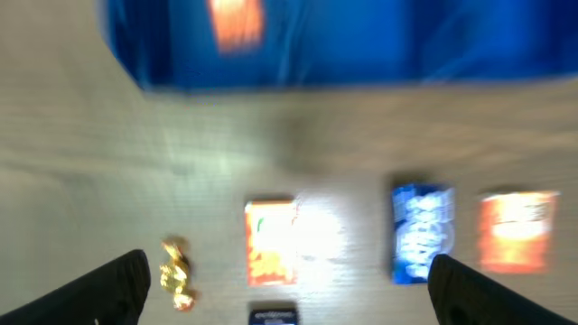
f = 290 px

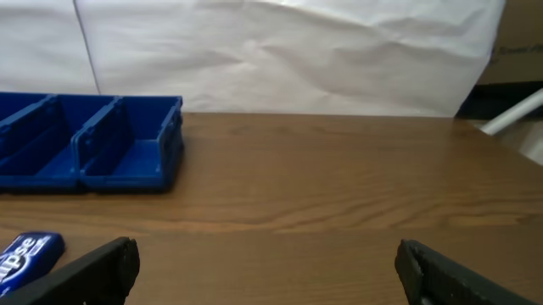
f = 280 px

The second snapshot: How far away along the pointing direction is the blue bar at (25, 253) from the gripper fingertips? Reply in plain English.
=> About 9.5 centimetres, forward only.
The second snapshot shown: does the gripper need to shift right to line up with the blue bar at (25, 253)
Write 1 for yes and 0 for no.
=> 0
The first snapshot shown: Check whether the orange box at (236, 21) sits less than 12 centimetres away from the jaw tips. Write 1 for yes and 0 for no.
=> 0
